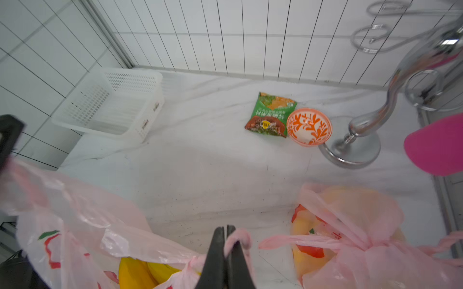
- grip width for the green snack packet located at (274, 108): 10.9 cm.
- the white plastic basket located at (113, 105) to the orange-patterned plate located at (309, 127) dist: 75.9 cm.
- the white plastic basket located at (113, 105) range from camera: 68.6 cm.
